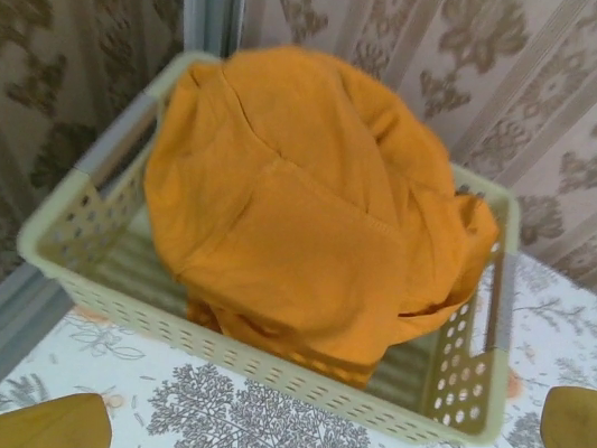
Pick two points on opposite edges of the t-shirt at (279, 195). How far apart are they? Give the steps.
Actual size: about 26.3 cm
Edges: (155, 143), (478, 279)
Apparent size = sqrt((478 - 155)^2 + (279 - 143)^2) = 350 px
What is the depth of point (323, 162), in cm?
28.3
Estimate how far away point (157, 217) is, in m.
0.320
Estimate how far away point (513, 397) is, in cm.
35.8
